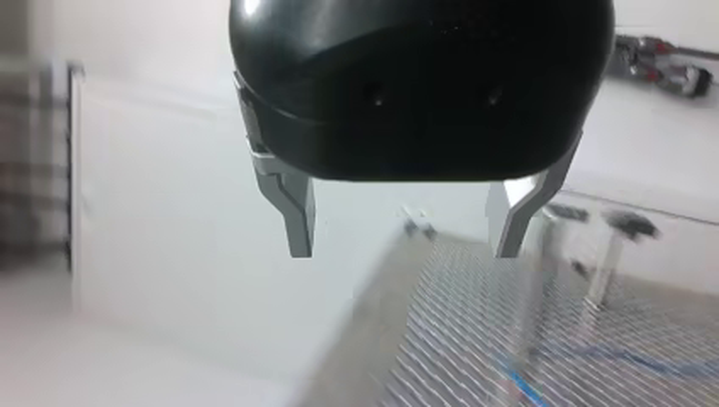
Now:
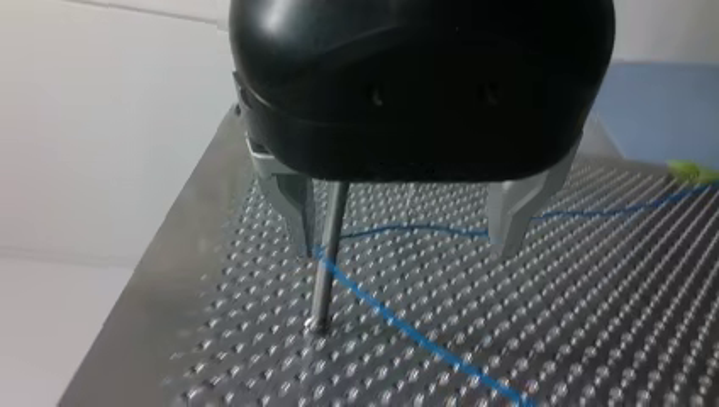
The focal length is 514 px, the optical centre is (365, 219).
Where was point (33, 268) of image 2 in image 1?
[194, 362]
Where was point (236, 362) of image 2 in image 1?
out of view
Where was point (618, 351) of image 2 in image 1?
out of view
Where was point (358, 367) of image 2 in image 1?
out of view
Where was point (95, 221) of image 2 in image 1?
[255, 325]
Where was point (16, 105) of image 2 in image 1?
[214, 216]
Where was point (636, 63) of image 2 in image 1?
out of view
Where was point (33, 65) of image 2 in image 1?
[235, 184]
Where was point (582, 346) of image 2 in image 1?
out of view
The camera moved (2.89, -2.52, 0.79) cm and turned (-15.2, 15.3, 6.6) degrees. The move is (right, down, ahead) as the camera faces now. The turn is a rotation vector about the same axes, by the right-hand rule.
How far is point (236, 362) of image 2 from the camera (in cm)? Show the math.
Match in image 1: out of view, so can't triangulate
Depth ≈ 31.1 cm
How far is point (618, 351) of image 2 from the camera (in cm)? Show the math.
Match in image 1: out of view, so can't triangulate
Depth ≈ 38.5 cm
